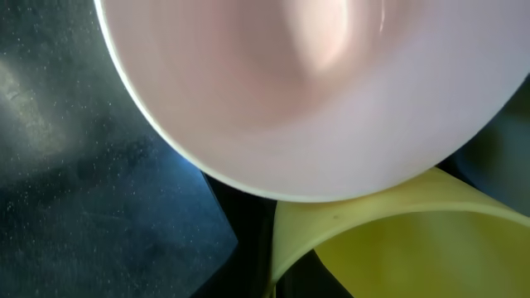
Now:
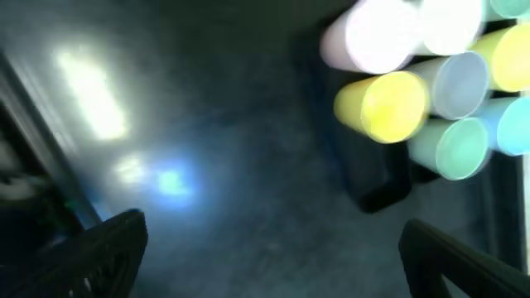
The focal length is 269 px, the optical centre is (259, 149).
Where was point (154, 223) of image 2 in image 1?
out of view
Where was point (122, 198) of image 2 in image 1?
out of view
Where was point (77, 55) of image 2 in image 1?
out of view
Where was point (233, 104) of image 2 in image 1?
[48, 156]
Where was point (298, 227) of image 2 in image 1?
out of view
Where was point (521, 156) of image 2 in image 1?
out of view
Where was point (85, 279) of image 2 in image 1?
on the gripper
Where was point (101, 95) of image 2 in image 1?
out of view
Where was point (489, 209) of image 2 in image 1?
out of view
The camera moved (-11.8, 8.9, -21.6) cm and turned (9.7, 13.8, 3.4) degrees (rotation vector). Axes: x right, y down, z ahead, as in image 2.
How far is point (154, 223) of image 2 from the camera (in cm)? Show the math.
Same point in image 1: out of view, so can't triangulate
Estimated depth ≈ 33.0 cm
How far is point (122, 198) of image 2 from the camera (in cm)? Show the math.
Same point in image 1: out of view, so can't triangulate
Estimated depth ≈ 31.5 cm
